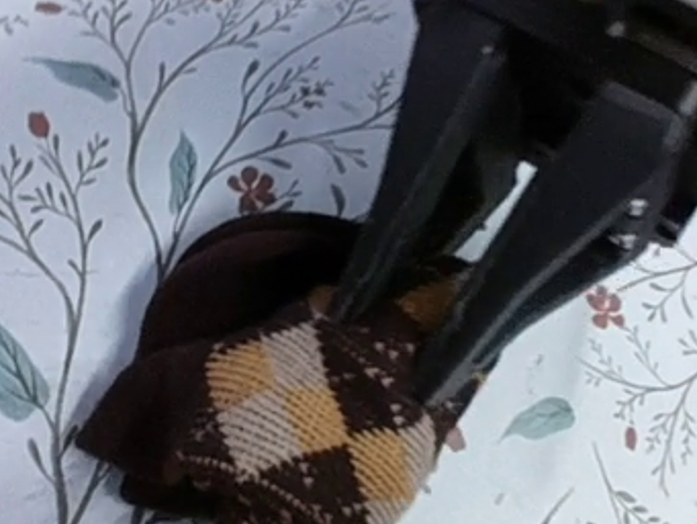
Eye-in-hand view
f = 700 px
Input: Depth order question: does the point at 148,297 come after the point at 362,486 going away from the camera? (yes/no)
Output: Yes.
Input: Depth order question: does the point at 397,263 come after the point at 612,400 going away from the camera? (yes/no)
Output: No.
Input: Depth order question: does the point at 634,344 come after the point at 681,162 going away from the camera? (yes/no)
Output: Yes.
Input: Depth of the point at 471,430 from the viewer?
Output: About 19.4 cm.
